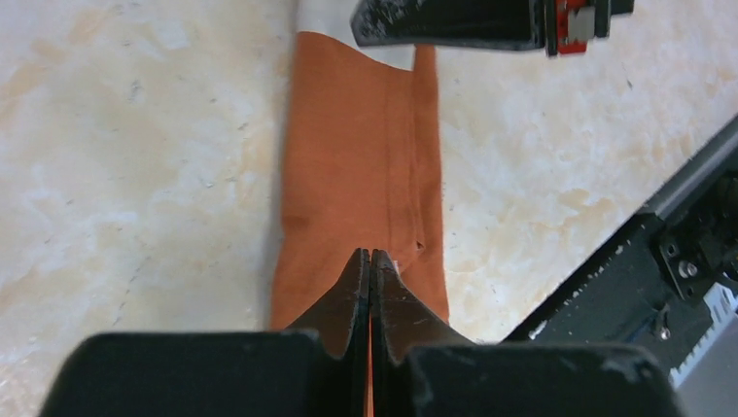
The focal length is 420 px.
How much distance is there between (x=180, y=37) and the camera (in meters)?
0.20

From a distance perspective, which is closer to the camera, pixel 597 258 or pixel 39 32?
pixel 39 32

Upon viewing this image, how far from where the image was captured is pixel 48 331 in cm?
17.7

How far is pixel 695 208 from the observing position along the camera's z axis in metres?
0.34

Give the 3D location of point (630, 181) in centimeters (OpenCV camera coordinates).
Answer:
(20.1, -2.1, 32.0)

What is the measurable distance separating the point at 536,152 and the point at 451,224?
0.08 metres

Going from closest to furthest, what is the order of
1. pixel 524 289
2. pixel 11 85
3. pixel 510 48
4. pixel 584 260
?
pixel 510 48 → pixel 11 85 → pixel 524 289 → pixel 584 260

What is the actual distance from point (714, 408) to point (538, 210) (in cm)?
25.2

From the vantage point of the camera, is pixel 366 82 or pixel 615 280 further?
pixel 615 280

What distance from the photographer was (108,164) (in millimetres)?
186

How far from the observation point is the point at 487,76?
0.27m

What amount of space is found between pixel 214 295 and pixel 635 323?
29.9 cm

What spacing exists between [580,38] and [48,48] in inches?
8.15

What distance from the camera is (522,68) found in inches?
10.99

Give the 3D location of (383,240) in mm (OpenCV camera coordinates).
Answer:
(8, 18, 233)

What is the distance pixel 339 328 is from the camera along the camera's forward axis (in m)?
0.08

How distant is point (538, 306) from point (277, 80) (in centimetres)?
22.0

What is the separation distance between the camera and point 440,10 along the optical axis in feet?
0.48

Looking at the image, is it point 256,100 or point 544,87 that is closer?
point 256,100

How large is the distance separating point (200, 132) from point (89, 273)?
79 mm

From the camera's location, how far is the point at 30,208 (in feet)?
0.57

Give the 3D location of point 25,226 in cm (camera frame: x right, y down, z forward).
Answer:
(-14.4, 0.8, 17.4)

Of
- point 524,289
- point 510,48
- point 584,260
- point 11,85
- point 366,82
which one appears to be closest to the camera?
point 510,48
